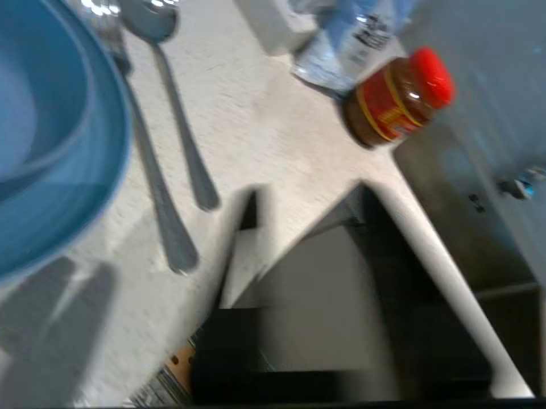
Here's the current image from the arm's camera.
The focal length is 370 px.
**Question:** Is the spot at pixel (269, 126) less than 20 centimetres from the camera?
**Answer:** no

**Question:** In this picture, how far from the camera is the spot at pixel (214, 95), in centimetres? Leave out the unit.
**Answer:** 28.5

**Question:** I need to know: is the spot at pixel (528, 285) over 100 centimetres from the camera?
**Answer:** no

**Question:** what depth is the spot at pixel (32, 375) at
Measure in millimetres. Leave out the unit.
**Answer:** 153

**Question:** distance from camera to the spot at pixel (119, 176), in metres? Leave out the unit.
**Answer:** 0.190

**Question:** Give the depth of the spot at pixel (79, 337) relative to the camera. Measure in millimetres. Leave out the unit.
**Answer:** 169

